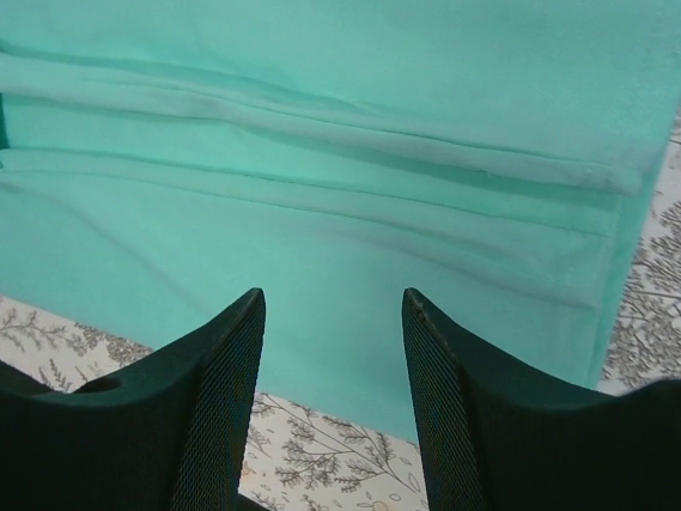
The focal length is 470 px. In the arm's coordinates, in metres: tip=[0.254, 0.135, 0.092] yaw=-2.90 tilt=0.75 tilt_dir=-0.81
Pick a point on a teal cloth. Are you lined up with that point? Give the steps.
Teal cloth: at (332, 127)
Where the gripper would land if lowered vertically: (406, 242)
Error right in the image ~ -0.038 m
Error up in the image ~ 0.053 m
Image right, in the arm's axes = (cos(yaw), sin(yaw)) = (cos(-2.90), sin(-2.90)) = (-0.971, -0.239)
Image up, in the arm's axes = (-sin(yaw), cos(yaw)) = (0.239, -0.971)
Move = error right * image right + error up * image up = -0.038 * (-0.971, -0.239) + 0.053 * (0.239, -0.971) = (0.050, -0.042) m
Target = tip + move = (0.254, 0.135) + (0.050, -0.042) = (0.304, 0.093) m
Distance to move = sqrt(0.050**2 + (-0.042)**2) = 0.065 m
Lined up (within 0.02 m)? 0.065 >= 0.02, so no
